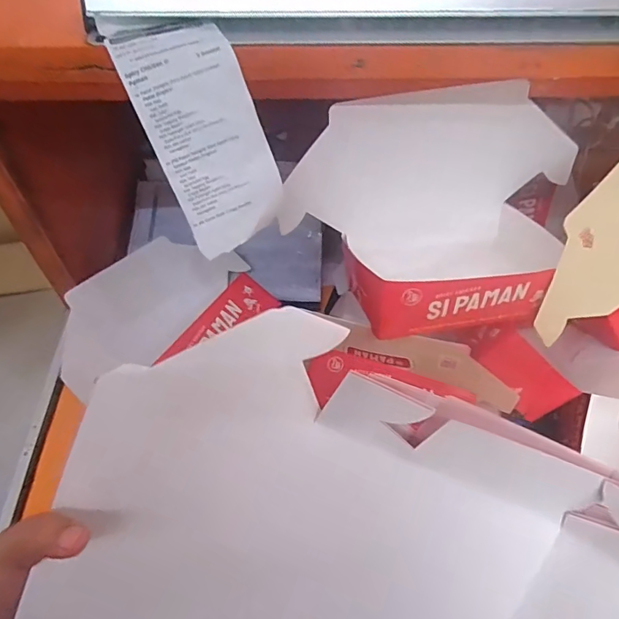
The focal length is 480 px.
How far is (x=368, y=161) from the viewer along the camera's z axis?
1.497 feet

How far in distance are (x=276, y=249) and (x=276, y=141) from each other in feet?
0.62

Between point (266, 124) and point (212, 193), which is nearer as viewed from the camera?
point (212, 193)

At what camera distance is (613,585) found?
0.941 ft

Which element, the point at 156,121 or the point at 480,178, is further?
the point at 480,178

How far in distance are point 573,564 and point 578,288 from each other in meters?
0.23

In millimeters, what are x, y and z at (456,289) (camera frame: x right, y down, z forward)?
(124, -17, 406)

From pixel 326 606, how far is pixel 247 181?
0.32m

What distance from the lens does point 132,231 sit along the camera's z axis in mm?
748

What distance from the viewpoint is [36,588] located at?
26.8 centimetres

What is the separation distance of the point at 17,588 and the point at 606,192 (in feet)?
1.60

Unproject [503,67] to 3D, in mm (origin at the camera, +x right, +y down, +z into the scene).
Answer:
(148, -185, 366)

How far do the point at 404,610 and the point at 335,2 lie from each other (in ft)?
1.47

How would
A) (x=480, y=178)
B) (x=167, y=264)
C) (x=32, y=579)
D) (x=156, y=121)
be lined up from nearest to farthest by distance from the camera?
(x=32, y=579) < (x=156, y=121) < (x=480, y=178) < (x=167, y=264)

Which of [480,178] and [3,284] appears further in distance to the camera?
[3,284]

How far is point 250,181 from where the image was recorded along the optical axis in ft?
1.19

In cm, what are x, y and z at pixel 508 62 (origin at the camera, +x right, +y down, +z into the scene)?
(15.0, -18.7, 36.3)

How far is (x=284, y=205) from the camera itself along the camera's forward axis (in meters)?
0.46

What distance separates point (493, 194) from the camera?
1.603ft

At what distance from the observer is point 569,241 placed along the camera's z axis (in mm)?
395

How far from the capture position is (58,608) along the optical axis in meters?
0.28

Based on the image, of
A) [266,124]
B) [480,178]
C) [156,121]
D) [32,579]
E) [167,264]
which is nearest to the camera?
[32,579]

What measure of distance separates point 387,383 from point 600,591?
0.19m
